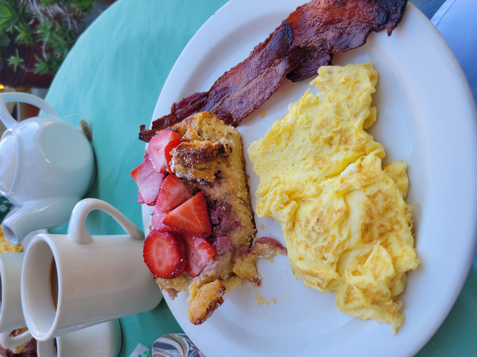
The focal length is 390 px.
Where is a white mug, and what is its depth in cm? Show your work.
Pixel: (84, 275)
Opposite edges: (23, 307), (143, 243)
Size in pixels = √((143 − 23)² + (307 − 243)²) = 136 px
Physical size ≈ 9.8 cm
Depth = focal length × physical size ÷ size in pixels = 390 × 9.8 ÷ 136 = 28.1 cm
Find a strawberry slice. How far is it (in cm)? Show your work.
Pixel: (169, 200)
Opposite edges: (155, 228), (178, 179)
Size in pixels = √((178 − 155)² + (228 − 179)²) = 54 px
Physical size ≈ 4.0 cm
Depth = focal length × physical size ÷ size in pixels = 390 × 4.0 ÷ 54 = 28.9 cm
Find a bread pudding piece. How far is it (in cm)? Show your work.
Pixel: (200, 213)
Opposite edges: (190, 117), (210, 314)
Size in pixels = √((210 − 190)² + (314 − 117)²) = 198 px
Physical size ≈ 14.7 cm
Depth = focal length × physical size ÷ size in pixels = 390 × 14.7 ÷ 198 = 29.0 cm
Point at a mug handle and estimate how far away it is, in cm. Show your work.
Pixel: (85, 211)
Opposite edges: (70, 219), (143, 232)
Size in pixels = √((143 − 70)² + (232 − 219)²) = 74 px
Physical size ≈ 5.3 cm
Depth = focal length × physical size ÷ size in pixels = 390 × 5.3 ÷ 74 = 27.9 cm
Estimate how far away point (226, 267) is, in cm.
29.3
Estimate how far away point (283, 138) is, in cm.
27.4
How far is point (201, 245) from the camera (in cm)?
28.1
